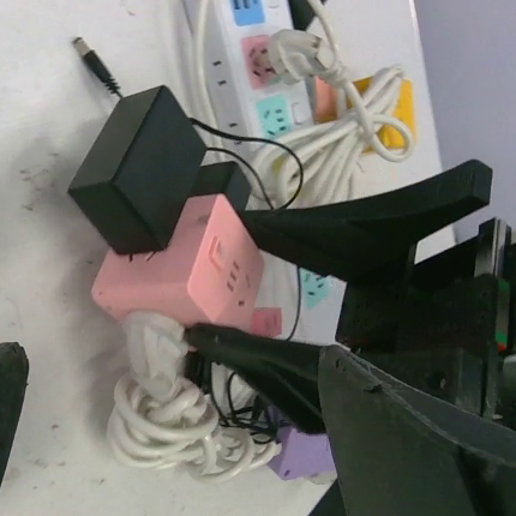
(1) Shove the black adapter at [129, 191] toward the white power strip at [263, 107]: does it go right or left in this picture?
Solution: right
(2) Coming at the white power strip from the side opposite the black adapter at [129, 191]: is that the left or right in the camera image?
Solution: right
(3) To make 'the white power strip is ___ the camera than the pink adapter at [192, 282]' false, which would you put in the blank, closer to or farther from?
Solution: closer to
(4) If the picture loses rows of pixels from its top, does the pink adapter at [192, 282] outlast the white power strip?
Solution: yes
